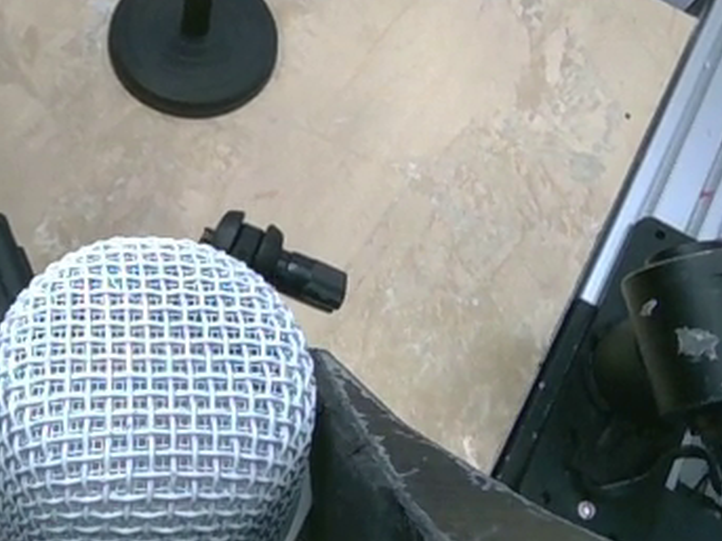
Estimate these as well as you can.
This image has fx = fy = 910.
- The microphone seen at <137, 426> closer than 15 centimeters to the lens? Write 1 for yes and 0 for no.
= 1
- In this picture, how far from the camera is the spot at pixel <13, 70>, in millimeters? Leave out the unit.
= 540
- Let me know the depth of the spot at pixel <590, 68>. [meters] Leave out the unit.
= 0.639
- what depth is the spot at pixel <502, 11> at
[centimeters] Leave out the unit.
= 63.8
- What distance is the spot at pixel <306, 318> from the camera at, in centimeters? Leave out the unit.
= 53.6
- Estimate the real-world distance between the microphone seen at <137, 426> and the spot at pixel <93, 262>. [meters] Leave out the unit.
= 0.026
